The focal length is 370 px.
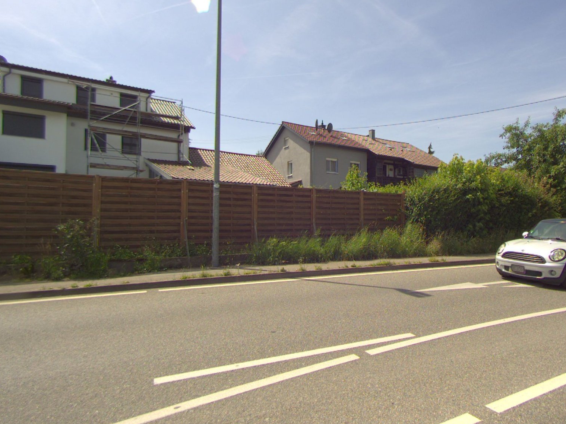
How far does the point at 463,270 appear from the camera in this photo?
884 centimetres

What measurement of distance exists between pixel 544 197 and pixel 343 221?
964 centimetres

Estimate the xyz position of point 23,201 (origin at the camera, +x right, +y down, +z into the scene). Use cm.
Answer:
(-523, -20, 792)

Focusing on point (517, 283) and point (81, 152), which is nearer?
point (517, 283)

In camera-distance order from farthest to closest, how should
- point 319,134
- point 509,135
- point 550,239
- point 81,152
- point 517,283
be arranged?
point 319,134 > point 81,152 > point 509,135 > point 550,239 > point 517,283

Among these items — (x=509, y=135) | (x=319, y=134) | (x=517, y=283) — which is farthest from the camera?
(x=319, y=134)

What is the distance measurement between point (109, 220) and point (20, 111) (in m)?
15.4

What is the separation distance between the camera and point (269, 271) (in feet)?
26.3

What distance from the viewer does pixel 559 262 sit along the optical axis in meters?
7.35

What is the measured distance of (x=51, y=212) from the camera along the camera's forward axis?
8115mm

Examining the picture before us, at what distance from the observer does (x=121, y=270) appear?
831 cm

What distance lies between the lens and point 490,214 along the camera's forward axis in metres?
13.5

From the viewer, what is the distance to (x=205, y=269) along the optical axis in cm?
794

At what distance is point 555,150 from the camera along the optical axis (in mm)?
16360

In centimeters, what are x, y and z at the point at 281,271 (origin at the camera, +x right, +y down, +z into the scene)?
(-2, 126, 813)

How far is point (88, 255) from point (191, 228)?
7.54 feet

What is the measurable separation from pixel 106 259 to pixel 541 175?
16861mm

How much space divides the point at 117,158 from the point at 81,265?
687 inches

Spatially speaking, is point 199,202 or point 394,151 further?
point 394,151

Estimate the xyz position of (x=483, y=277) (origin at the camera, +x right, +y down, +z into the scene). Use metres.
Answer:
(4.50, 1.41, 7.89)

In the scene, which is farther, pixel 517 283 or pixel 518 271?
pixel 518 271

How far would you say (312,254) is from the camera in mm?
10022

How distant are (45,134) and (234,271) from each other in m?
17.5
